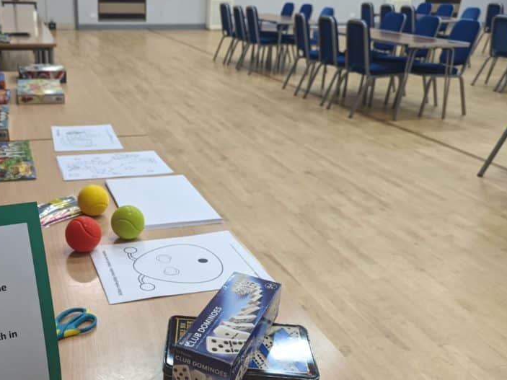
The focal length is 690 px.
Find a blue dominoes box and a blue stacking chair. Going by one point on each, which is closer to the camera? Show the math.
Blue dominoes box: at (225, 336), depth: about 85.0 cm
Blue stacking chair: at (450, 63), depth: about 456.9 cm
Depths: 85.0 < 456.9
Closer to the camera: blue dominoes box
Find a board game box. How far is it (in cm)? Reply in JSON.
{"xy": [261, 373], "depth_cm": 87.4}
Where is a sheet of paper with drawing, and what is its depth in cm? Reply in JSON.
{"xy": [172, 265], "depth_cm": 116.1}
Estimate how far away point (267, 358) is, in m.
0.893
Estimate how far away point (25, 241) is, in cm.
72.0
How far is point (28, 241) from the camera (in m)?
0.720
